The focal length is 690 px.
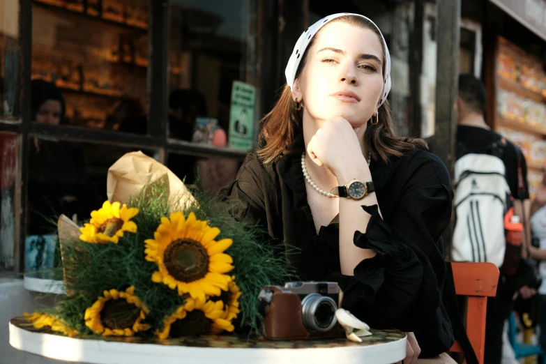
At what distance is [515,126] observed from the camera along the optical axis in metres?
7.42

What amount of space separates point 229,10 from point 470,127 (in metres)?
1.68

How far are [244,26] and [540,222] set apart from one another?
8.38 feet

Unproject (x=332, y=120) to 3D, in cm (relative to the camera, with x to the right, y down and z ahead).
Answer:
(16, -17, 186)

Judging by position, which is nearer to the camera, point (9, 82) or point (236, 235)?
point (236, 235)

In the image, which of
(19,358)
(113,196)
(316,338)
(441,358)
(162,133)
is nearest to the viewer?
(316,338)

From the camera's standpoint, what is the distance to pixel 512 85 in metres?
7.23

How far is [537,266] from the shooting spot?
4871 mm

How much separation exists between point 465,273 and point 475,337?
210mm

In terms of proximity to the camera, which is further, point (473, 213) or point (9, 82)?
point (473, 213)

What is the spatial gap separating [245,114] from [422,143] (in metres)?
2.23

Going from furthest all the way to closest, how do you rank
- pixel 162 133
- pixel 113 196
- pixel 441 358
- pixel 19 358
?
pixel 162 133 → pixel 19 358 → pixel 441 358 → pixel 113 196

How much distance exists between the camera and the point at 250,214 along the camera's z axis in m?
2.00

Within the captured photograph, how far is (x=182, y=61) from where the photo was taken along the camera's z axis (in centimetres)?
416

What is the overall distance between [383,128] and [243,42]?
2.32 m

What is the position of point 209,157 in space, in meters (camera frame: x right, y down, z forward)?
(-0.37, -0.14, 4.02)

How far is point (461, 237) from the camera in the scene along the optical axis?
12.7 ft

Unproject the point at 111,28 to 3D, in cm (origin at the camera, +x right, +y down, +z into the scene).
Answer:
(-96, -91, 410)

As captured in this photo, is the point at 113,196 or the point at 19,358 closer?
the point at 113,196

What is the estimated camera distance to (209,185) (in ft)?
12.8

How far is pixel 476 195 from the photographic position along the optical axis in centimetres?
390

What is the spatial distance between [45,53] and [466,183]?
2.39 m

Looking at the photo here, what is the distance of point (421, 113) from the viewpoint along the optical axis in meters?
4.89
